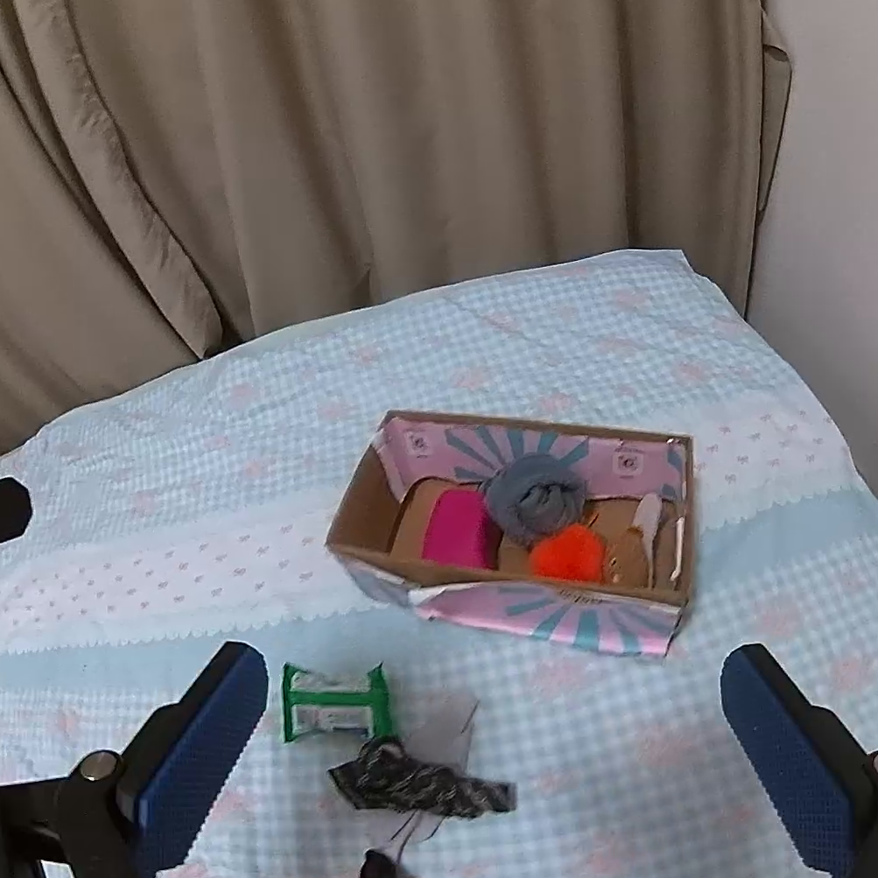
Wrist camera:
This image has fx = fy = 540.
Suppose two copies of the orange ball slid sideways at the same speed in opposite directions. Which way, right or left, is the one that exits the photo last going?
Answer:
Left.
The orange ball would fall on which page of a book spread, left or right, if the image is printed as-is?
Answer:
Right.
